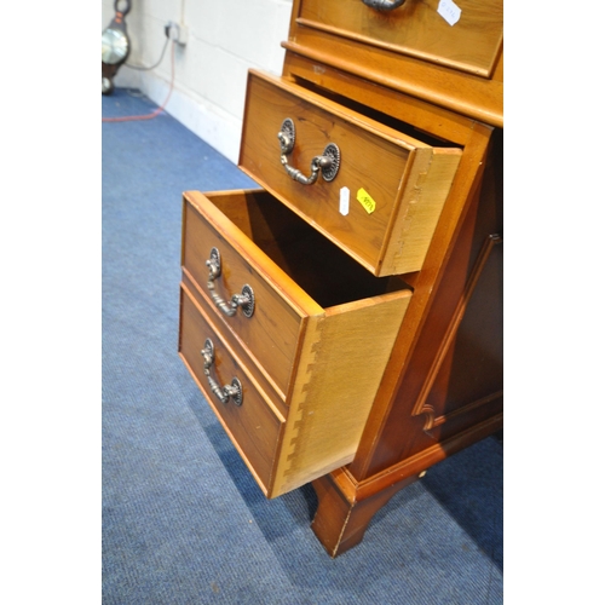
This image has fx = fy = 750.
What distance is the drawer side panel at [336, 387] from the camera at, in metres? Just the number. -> 0.973
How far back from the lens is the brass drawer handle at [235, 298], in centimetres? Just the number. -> 98.8
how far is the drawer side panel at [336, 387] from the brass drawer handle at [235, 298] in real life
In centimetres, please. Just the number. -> 17.7
